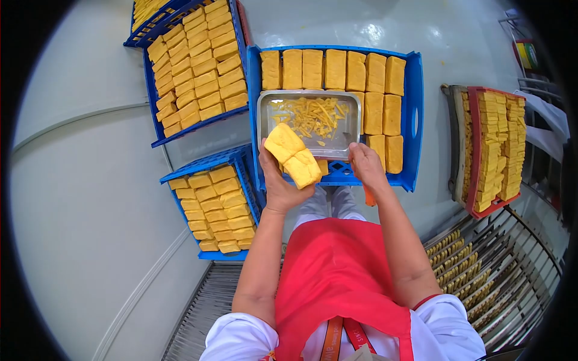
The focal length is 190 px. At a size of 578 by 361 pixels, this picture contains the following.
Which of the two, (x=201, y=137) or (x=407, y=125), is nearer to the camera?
(x=407, y=125)

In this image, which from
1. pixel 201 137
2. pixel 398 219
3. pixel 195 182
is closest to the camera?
pixel 398 219

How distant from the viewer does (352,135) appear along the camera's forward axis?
53.3cm

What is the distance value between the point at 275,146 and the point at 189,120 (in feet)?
2.40

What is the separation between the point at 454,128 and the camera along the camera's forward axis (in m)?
0.76

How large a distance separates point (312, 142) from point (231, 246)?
743 millimetres

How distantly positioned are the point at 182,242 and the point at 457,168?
1.87 meters

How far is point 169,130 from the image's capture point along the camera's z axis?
31.73 inches

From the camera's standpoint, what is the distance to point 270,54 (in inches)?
18.80

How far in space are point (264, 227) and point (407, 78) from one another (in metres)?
0.66

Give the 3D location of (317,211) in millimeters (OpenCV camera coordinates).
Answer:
(110, 116, 830)

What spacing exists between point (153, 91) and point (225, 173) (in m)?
0.69

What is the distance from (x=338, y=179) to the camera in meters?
0.65

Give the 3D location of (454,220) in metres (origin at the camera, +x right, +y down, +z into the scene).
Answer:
(1.291, 0.282, 1.046)

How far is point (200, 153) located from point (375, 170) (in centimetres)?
108.1

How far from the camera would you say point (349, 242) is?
1.752ft

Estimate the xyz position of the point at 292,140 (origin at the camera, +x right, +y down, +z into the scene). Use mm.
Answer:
(-1, -81, 327)

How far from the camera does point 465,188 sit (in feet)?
2.55

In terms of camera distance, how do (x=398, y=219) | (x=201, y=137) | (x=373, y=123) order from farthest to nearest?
1. (x=201, y=137)
2. (x=373, y=123)
3. (x=398, y=219)

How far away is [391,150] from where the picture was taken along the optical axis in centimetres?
55.9

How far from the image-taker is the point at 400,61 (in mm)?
424

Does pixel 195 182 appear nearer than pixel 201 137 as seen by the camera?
Yes
